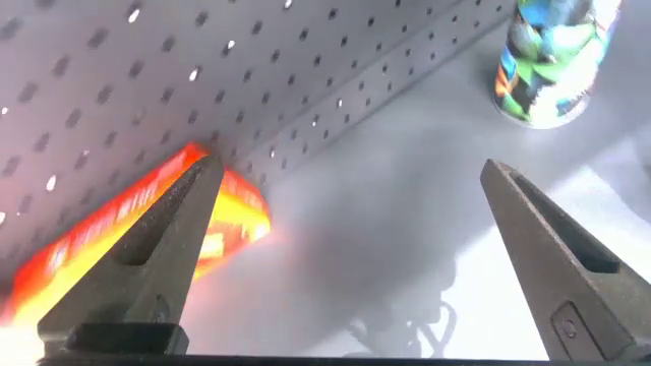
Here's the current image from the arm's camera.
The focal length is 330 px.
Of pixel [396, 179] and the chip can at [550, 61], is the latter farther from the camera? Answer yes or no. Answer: No.
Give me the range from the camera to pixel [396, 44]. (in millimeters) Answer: 286 millimeters.
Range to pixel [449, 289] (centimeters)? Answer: 24.3 centimeters.
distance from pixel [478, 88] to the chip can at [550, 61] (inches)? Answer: 3.9 inches.
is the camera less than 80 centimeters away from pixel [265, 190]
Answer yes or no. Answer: Yes.
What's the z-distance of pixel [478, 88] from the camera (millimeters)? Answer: 307 millimeters.
